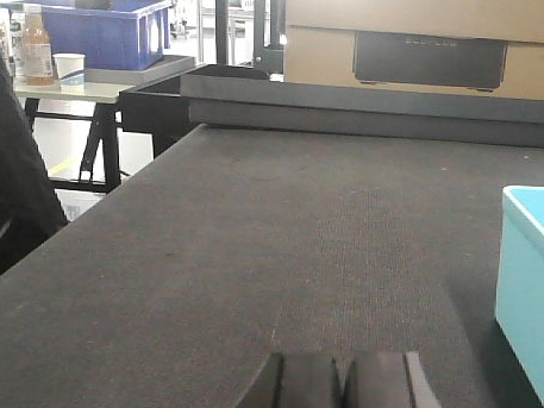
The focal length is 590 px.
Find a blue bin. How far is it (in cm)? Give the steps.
Pixel: (124, 36)
Edges: (96, 10), (96, 68)
Span in the image = 68 − 10 = 58 px
Actual span ≈ 13.8 cm
Distance from the camera = focal length × actual span / span in the image = 590 × 13.8 / 58 = 140.4 cm
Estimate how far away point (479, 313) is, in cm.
45.6
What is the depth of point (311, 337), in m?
0.415
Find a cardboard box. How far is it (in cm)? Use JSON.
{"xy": [319, 54], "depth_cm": 94.5}
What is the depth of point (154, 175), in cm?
74.5
